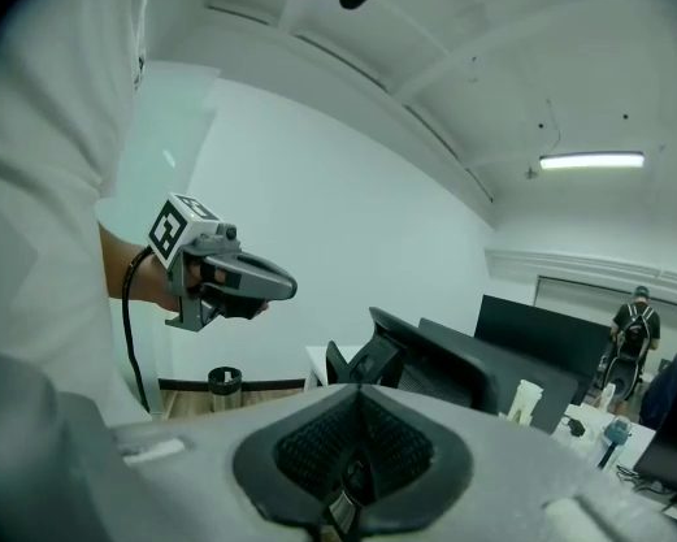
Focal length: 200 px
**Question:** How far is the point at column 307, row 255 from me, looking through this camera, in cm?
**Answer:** 178 centimetres

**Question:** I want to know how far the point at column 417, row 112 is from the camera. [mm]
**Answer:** 2336 millimetres

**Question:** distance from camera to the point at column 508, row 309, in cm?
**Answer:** 77 centimetres

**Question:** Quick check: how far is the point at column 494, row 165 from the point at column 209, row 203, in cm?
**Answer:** 428 centimetres

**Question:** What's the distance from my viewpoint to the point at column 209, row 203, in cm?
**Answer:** 140 centimetres

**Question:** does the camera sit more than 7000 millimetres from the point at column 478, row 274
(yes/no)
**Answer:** no

